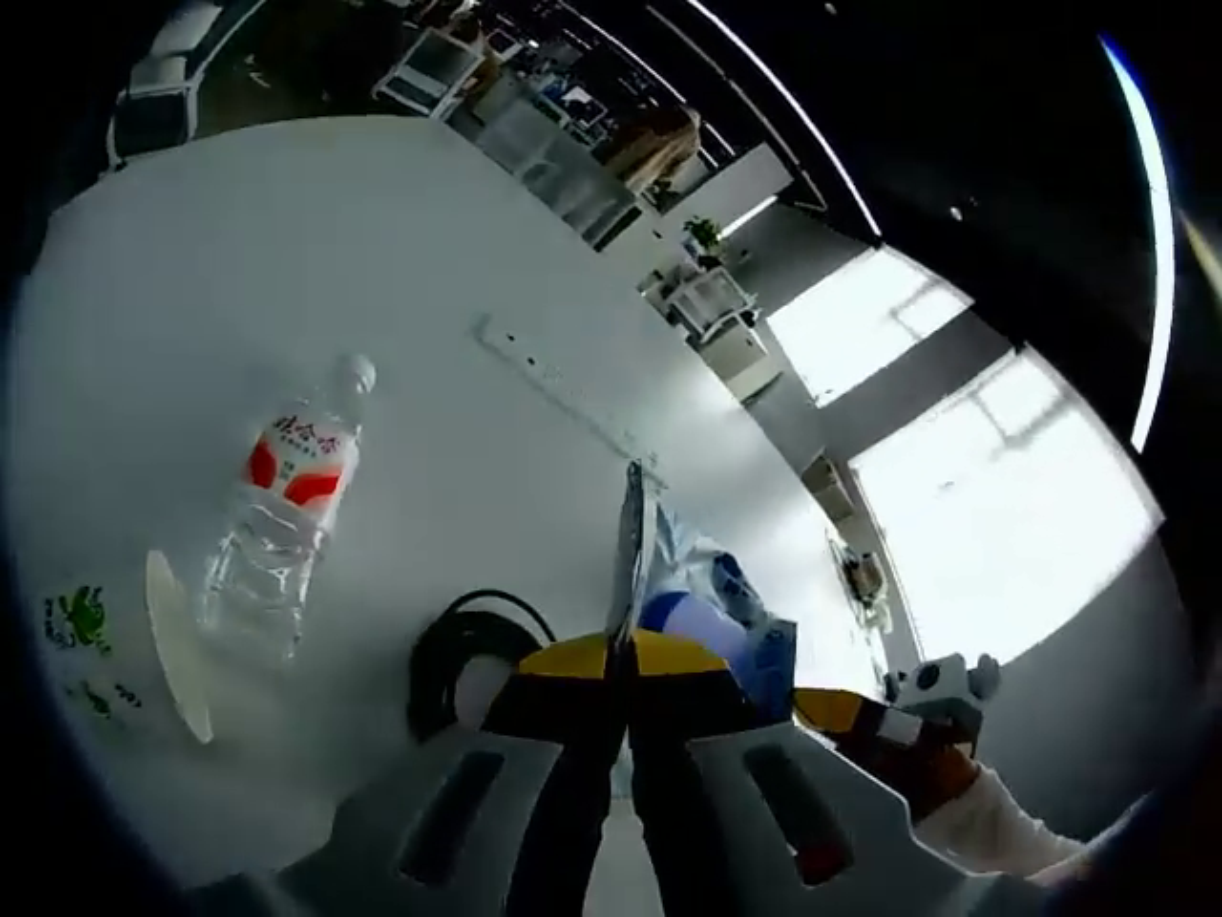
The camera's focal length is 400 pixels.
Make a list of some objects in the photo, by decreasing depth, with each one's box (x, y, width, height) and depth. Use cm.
green potted plant: [684, 218, 38, 51], 327.8 cm
white chair: [664, 267, 92, 73], 314.7 cm
clear plastic ruler: [475, 315, 191, 174], 41.6 cm
black cable coil: [407, 588, 149, 153], 18.6 cm

